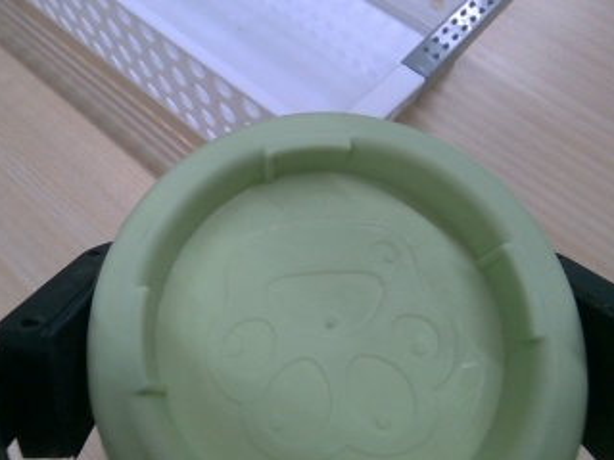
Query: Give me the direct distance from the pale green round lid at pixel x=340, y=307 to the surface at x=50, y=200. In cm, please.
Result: 17.6 centimeters.
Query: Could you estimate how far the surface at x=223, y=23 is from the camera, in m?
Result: 0.246 meters.
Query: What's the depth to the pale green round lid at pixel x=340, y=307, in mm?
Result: 74 millimeters.
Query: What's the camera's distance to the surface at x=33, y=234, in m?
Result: 0.183 meters.
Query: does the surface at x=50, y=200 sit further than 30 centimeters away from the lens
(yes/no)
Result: No.
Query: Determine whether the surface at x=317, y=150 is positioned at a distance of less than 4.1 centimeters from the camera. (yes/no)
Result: No.
